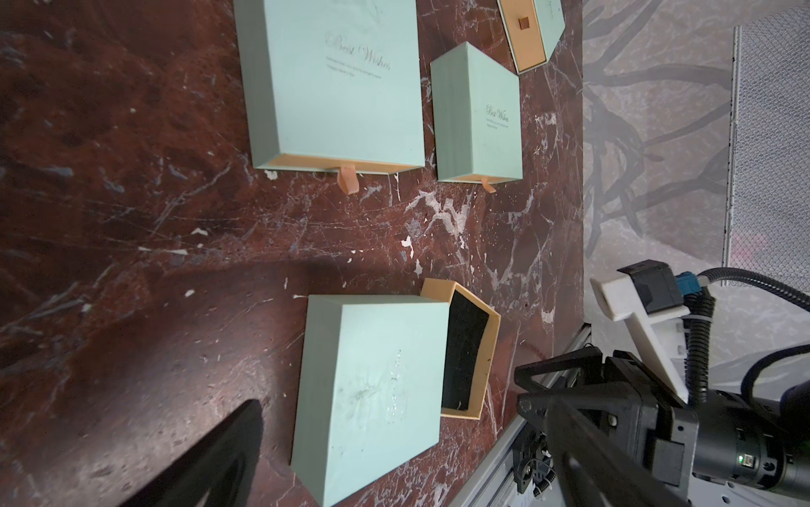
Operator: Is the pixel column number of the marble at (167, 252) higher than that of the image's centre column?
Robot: no
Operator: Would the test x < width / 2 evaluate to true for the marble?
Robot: yes
